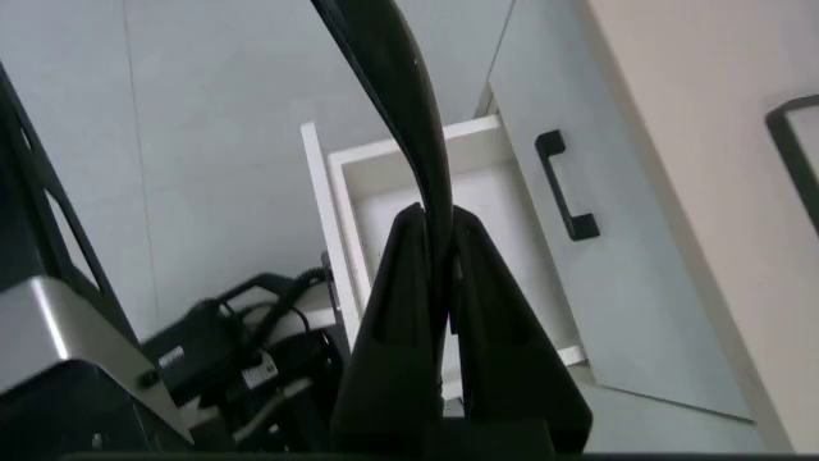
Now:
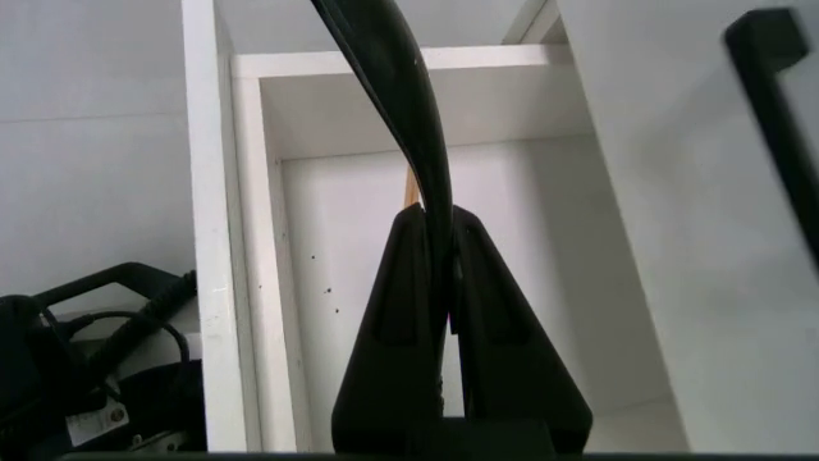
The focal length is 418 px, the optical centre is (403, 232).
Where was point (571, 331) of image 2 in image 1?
[547, 283]
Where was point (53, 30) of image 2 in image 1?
[177, 116]
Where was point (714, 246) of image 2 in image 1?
[563, 228]
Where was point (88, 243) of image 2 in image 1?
[223, 264]
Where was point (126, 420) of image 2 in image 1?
[275, 371]
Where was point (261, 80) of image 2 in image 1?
[342, 165]
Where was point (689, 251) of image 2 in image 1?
[557, 231]
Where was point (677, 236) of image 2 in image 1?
[553, 224]
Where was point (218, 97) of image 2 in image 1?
[326, 184]
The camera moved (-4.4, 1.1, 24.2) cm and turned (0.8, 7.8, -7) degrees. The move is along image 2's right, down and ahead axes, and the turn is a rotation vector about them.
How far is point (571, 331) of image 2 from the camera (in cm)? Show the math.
Same point in image 1: (547, 283)
Lens distortion: small
Corrected for the turn = (547, 283) rotated by (-0.8, -7.8, 7) degrees = (479, 300)
Parallax in x = 479 - 571 = -92 px
Pixels from centre = 479 - 403 = 76 px
Depth = (focal length * move right - pixels from centre * move ahead) / parallax = (418 * (-4.4) - 76 * 24.2) / (-92) = (-1839.2 - 1839.2) / (-92) = -3678.4 / (-92) = 40.0 cm
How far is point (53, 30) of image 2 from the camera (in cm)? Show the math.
Same point in image 1: (177, 116)
Lens distortion: small
Corrected for the turn = (177, 116) rotated by (-0.8, -7.8, 7) degrees = (116, 80)
Parallax in x = 116 - 53 = 63 px
Pixels from centre = 116 - 403 = -287 px
Depth = (focal length * move right - pixels from centre * move ahead) / parallax = (418 * (-4.4) - (-287) * 24.2) / 63 = (-1839.2 - (-6945.4)) / 63 = 5106.2 / 63 = 81.1 cm
